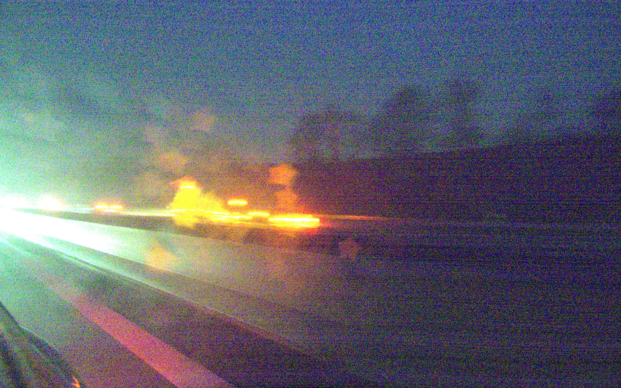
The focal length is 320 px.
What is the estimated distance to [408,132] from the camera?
35.4m

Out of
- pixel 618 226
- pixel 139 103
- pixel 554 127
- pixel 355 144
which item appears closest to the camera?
pixel 139 103

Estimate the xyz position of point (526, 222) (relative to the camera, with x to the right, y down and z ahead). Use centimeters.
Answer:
(1630, 215, 2379)

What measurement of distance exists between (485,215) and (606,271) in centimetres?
2513

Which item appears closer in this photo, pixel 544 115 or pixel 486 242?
pixel 486 242

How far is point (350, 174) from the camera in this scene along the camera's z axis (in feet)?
137

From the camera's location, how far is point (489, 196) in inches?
1105

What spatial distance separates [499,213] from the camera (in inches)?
999

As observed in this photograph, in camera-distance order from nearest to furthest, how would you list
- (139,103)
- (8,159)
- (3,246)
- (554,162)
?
(139,103) < (8,159) < (3,246) < (554,162)

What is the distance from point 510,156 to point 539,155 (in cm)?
226

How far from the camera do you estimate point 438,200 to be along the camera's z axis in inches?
1198

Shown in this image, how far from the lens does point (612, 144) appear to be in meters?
26.0

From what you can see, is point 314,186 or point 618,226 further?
point 314,186

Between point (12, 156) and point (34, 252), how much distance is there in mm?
6818

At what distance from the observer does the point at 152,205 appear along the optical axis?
67.2 metres

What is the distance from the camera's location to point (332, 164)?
1718 inches

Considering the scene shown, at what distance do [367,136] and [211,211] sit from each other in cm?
2295

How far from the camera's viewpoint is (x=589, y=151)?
24.9m

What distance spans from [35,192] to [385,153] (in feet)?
134

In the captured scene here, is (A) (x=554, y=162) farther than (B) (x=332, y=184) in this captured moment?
No

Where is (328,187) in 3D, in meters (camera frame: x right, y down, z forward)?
(2.87, -0.68, 40.61)

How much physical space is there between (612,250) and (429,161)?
3398 cm

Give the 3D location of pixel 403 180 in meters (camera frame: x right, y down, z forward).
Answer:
(10.59, -1.33, 34.86)
